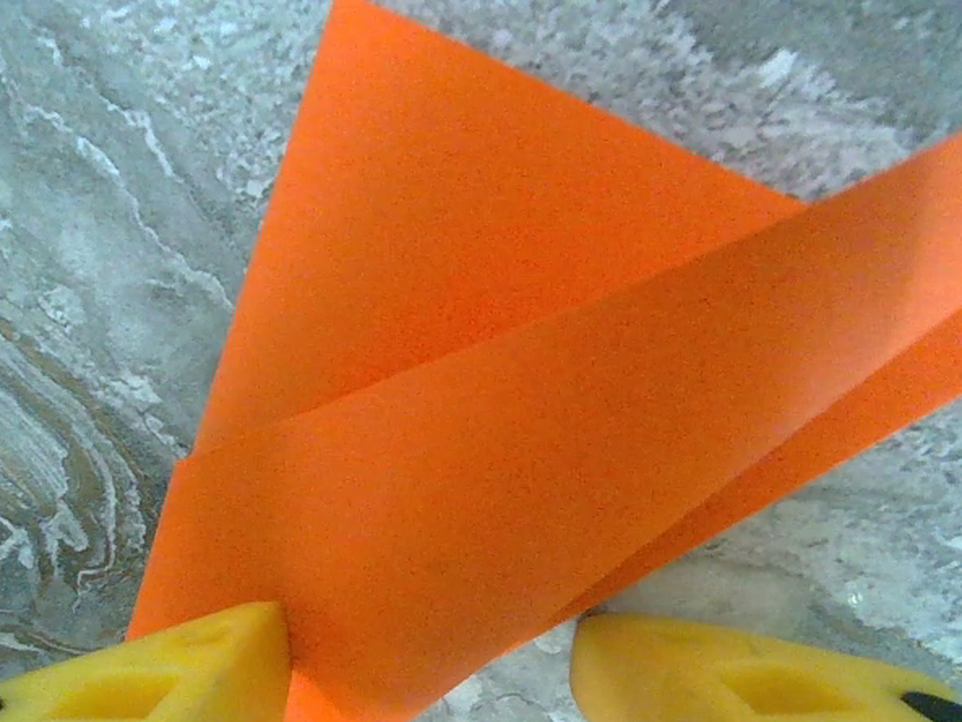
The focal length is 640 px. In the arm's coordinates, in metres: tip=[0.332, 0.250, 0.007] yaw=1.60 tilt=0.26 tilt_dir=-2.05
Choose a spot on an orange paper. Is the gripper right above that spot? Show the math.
Orange paper: pixel (537, 348)
Going straight down, the gripper lands at: (452, 630)
Gap right in the image ≈ 0.011 m
Gap up in the image ≈ 0.045 m
Image right, in the arm's axes = (cos(yaw), sin(yaw)) = (cos(1.60), sin(1.60)) = (-0.029, 1.000)
Image up, in the arm's axes = (-sin(yaw), cos(yaw)) = (-1.000, -0.029)
Move = gap right × image right + gap up × image up = 0.011 × (-0.029, 1.000) + 0.045 × (-1.000, -0.029) = (-0.045, 0.010) m
Goal = tip + move = (0.332, 0.250) + (-0.045, 0.010) = (0.287, 0.260) m
Length of the move = √((-0.045)² + 0.010²) = 0.046 m
Lined up (within 0.02 m)? 0.046 ≥ 0.02, so no
